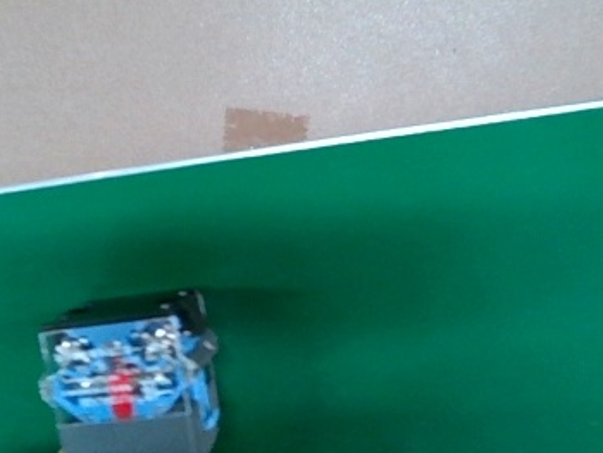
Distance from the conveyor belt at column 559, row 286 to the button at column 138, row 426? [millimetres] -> 106 millimetres
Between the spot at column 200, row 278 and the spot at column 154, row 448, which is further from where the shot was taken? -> the spot at column 200, row 278
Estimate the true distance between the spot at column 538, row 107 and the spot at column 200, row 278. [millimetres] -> 132 millimetres
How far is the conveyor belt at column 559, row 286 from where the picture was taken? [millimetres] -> 165 millimetres
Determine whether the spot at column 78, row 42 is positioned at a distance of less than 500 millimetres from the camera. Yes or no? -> yes
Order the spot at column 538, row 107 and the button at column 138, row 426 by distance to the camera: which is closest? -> the button at column 138, row 426
